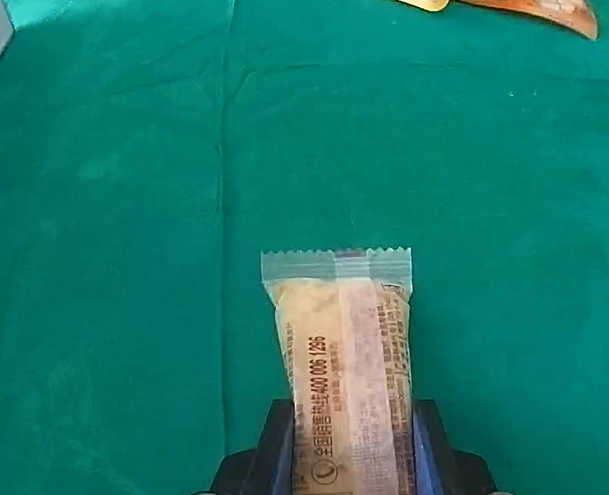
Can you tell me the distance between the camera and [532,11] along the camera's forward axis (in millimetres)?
245

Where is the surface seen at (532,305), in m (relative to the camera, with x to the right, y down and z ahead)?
(0.074, 0.018, 0.141)

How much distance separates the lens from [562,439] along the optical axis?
0.12 metres

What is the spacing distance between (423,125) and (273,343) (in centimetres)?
11.1

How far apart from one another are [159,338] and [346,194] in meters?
0.08

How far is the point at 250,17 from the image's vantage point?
25.0cm

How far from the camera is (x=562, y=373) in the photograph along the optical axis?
0.419 feet

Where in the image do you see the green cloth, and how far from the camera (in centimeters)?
[112,225], 17.0 centimeters

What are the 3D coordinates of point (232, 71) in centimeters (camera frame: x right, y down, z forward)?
(-3.6, -8.5, 21.9)

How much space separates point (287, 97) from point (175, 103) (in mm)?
52

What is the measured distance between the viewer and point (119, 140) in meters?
0.20

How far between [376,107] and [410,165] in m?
0.04

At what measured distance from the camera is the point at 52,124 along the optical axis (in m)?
0.21

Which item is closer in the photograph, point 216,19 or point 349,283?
point 349,283

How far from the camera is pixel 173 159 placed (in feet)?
0.61

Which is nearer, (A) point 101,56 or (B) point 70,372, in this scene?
(B) point 70,372

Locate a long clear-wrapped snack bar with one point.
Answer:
(345, 380)

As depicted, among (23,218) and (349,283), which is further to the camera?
(23,218)

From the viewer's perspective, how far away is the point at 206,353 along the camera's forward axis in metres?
0.14
